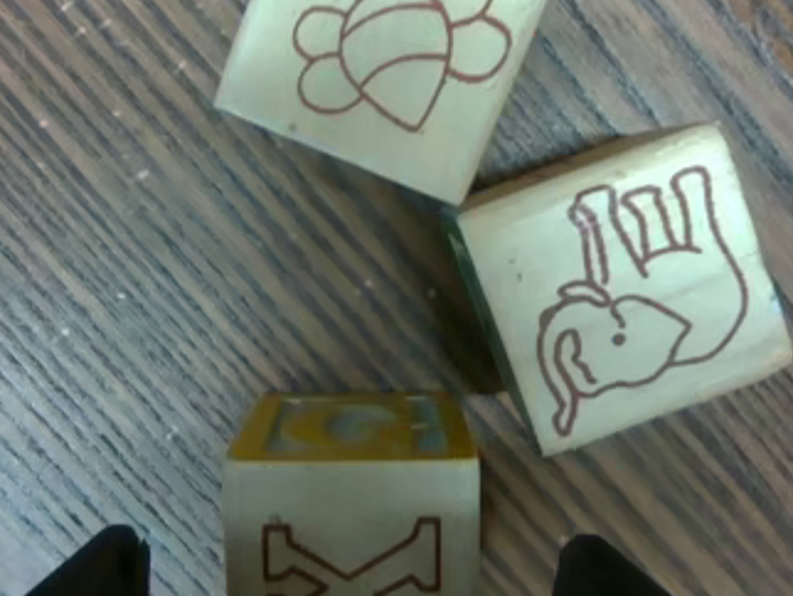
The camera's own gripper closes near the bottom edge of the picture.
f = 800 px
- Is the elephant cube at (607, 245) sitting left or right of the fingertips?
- right
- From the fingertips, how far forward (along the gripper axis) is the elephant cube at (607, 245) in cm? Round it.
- 1 cm
